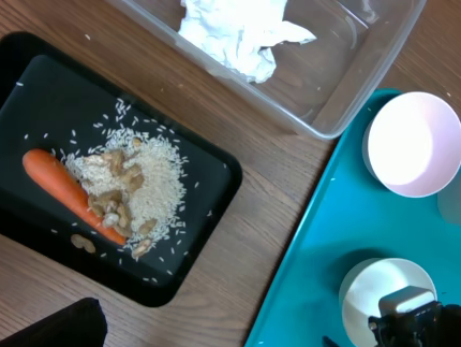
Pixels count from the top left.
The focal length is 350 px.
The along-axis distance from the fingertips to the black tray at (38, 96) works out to 307 mm.
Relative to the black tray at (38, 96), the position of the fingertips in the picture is lower.
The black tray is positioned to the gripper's left.
